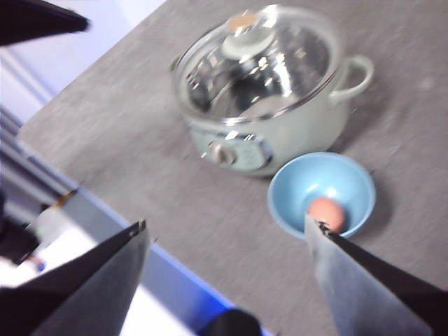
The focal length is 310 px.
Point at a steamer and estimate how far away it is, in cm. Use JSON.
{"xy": [269, 92], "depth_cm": 53.6}
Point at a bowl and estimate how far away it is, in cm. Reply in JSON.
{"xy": [321, 192], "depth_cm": 42.4}
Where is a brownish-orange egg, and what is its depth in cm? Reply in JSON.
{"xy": [327, 213], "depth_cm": 37.8}
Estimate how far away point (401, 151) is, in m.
0.44
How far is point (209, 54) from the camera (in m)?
0.48
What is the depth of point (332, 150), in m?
0.47
